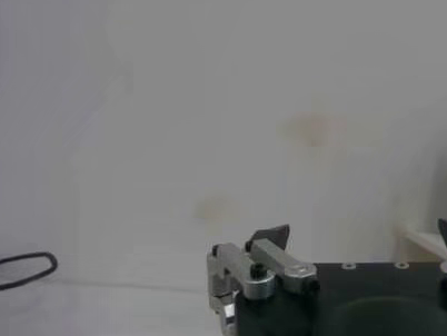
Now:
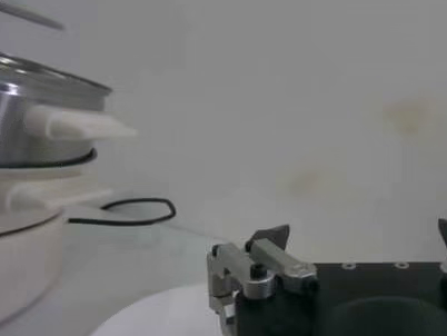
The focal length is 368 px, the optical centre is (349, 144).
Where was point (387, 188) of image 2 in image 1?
[296, 203]
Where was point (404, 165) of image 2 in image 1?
[310, 177]
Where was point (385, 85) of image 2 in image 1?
[281, 100]
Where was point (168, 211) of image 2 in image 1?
[48, 265]
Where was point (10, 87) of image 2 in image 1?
out of view
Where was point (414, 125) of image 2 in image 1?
[315, 136]
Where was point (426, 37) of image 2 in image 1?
[317, 49]
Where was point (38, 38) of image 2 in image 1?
out of view
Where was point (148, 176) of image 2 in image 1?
[19, 229]
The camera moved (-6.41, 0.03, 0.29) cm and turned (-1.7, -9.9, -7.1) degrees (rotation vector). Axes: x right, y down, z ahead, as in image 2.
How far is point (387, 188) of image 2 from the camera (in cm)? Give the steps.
Match in image 1: (296, 203)
Lens distortion: small
Without the rotation = (296, 203) rotated by (1.7, 9.9, 7.1) degrees = (354, 188)
Disparity in x = 354 - 387 = -33 px
Pixels from centre = 354 - 349 = 5 px
Depth = (focal length × move right - pixels from centre × move ahead) / disparity = (368 × (-6.41) - 5 × 0.29) / (-33) = (-2358.88 - 1.45) / (-33) = -2360.33 / (-33) = 71.5 cm
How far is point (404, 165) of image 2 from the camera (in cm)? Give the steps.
Match in image 1: (310, 177)
Lens distortion: small
Without the rotation = (310, 177) rotated by (1.7, 9.9, 7.1) degrees = (371, 165)
Disparity in x = 371 - 404 = -33 px
Pixels from centre = 371 - 349 = 22 px
Depth = (focal length × move right - pixels from centre × move ahead) / disparity = (368 × (-6.41) - 22 × 0.29) / (-33) = (-2358.88 - 6.38) / (-33) = -2365.26 / (-33) = 71.7 cm
